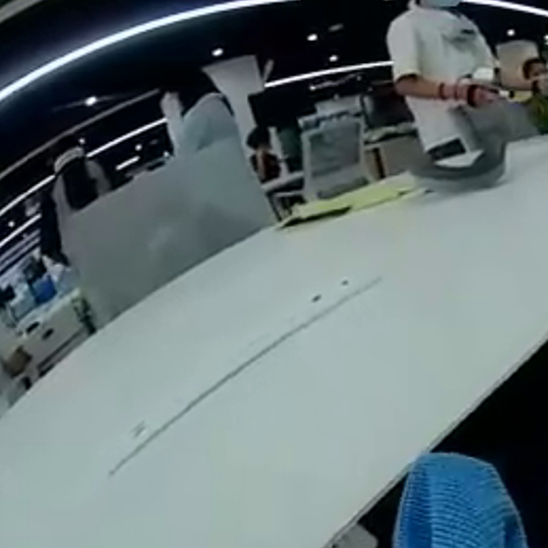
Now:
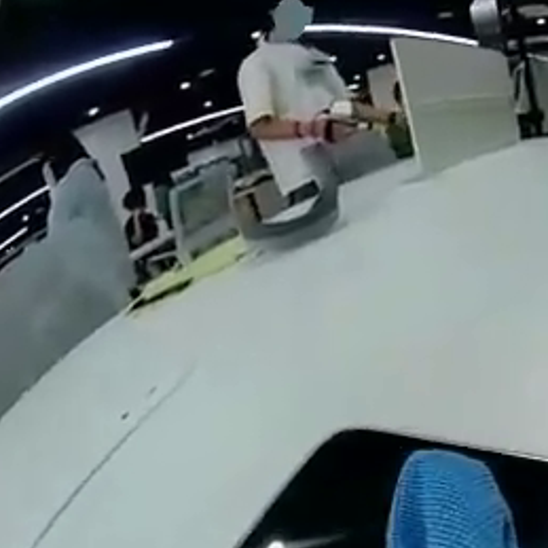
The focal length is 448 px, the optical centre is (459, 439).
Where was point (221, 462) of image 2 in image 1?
[445, 337]
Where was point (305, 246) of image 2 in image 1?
[471, 194]
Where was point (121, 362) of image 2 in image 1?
[287, 265]
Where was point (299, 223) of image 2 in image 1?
[469, 171]
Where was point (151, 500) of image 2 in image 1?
[365, 361]
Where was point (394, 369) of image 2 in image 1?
out of view
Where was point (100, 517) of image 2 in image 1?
[298, 374]
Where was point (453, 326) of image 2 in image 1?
out of view
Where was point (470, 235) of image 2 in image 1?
out of view
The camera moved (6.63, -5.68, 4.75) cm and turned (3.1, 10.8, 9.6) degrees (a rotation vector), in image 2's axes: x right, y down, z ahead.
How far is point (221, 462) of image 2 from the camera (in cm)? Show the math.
In image 1: (445, 337)
Lens distortion: too large to triangulate
Depth by eye ≈ 23.3 cm
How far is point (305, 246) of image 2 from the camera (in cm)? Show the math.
In image 1: (471, 194)
Lens distortion: too large to triangulate
Depth by eye ≈ 59.4 cm
